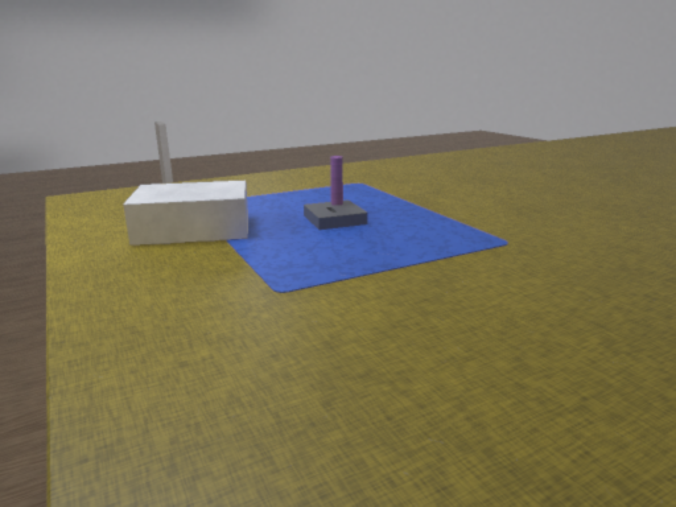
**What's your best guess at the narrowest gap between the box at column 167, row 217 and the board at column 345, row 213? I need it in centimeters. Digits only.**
7.1

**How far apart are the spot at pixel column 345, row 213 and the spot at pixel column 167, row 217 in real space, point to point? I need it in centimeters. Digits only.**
20.3

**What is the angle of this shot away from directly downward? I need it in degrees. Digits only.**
69

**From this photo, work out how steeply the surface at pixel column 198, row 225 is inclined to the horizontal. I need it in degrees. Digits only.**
90

